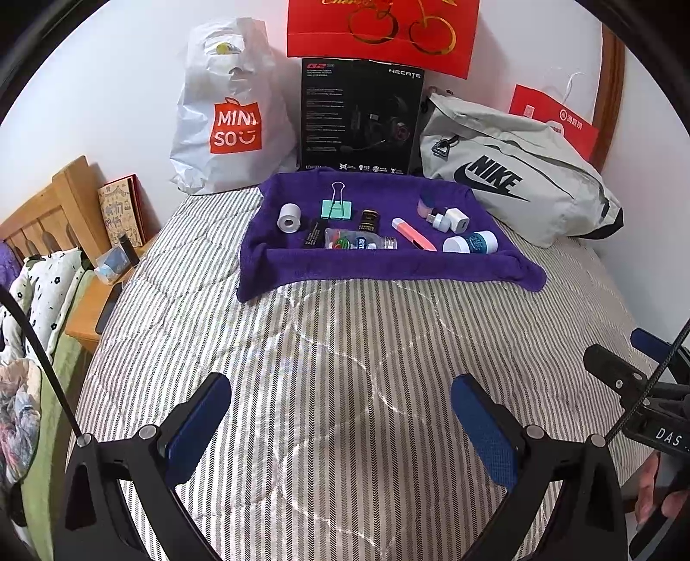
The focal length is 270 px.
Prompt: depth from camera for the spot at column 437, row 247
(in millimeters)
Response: 335

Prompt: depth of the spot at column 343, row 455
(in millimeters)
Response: 176

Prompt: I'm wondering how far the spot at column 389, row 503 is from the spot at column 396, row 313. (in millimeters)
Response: 181

